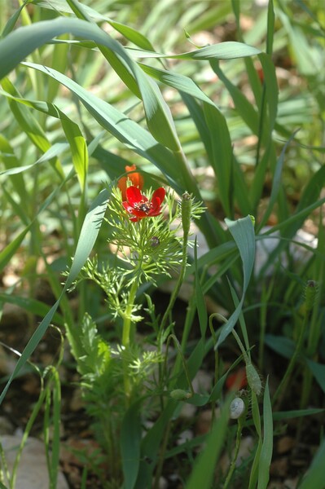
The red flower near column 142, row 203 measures 0.8 inches across.
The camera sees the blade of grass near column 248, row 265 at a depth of 19.3 inches.
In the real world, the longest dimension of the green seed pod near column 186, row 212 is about 0.8 inches.
